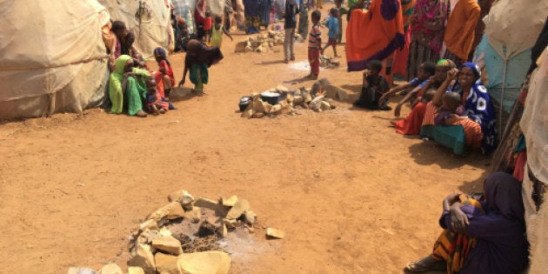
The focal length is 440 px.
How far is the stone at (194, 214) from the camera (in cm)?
380.6
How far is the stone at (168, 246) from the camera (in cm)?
323.6
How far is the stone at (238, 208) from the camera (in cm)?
375.6
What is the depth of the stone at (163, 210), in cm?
371.7
